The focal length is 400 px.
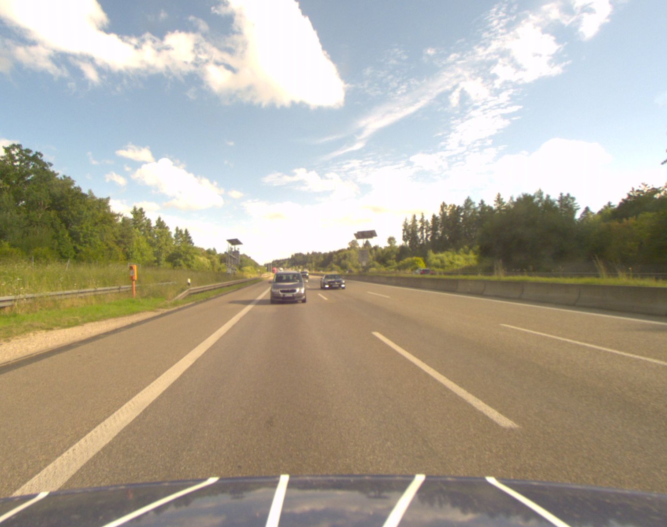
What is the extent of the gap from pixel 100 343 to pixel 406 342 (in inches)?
302

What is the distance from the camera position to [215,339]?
992 cm

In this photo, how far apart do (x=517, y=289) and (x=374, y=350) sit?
13.6 metres

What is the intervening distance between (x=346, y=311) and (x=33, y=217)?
6332 cm

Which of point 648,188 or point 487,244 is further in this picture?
point 648,188

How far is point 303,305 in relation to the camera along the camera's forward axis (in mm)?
19310

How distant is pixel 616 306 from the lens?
45.8ft

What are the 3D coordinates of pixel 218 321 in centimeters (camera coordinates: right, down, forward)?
(-408, 203, 1343)

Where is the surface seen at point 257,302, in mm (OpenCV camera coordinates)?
(-4356, 2147, 21619)

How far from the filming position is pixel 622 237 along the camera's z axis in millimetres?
45127

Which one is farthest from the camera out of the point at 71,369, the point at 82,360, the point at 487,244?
the point at 487,244

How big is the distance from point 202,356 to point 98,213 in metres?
79.3

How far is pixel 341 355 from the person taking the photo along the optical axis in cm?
790

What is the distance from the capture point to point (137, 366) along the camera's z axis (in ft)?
23.1

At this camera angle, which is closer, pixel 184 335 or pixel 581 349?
pixel 581 349

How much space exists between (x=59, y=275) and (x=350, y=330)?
19553 mm

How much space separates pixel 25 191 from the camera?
58458mm

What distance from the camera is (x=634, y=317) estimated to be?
13038 millimetres

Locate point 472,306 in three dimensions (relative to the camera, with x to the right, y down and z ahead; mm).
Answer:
(5484, 1773, 17186)

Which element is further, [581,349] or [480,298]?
[480,298]

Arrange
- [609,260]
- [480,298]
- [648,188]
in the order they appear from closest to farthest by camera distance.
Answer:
[480,298] → [609,260] → [648,188]

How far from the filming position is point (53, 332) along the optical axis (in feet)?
34.3

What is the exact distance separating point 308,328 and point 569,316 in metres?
8.33
